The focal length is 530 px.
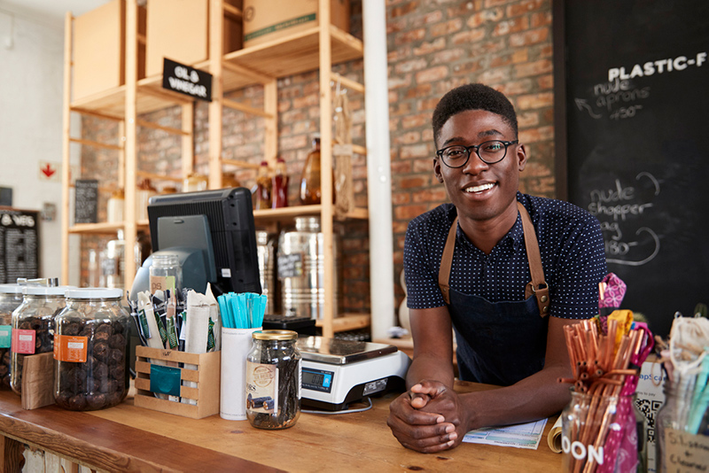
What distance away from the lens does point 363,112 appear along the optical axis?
3021 millimetres

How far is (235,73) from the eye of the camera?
3.20 meters

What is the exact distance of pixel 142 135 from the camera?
4.17m

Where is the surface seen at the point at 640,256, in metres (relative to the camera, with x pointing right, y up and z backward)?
(1.16, -0.08, -2.13)

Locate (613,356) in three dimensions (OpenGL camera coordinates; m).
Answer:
(0.33, -0.15, -0.67)

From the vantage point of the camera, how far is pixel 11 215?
169 inches

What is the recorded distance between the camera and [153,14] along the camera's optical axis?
3.34 meters

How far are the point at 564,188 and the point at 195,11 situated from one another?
2325mm

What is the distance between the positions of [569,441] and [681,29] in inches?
79.6

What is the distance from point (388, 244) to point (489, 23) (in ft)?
3.95

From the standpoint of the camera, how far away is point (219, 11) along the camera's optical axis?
116 inches

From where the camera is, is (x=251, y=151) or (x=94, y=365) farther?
(x=251, y=151)

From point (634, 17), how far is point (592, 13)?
0.54 ft

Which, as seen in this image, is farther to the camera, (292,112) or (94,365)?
(292,112)

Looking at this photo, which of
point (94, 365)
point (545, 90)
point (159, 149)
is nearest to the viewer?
point (94, 365)

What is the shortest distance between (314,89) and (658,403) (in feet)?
8.62

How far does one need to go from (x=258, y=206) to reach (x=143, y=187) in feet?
3.76

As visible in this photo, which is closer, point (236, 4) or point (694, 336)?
point (694, 336)

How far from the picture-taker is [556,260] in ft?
4.53

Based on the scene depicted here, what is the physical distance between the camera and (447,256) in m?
1.52

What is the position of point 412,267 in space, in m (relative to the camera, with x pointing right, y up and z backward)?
(0.17, -0.09, -1.57)

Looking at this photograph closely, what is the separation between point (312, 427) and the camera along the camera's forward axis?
1.06 meters

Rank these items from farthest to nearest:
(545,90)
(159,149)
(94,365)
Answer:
(159,149) > (545,90) > (94,365)
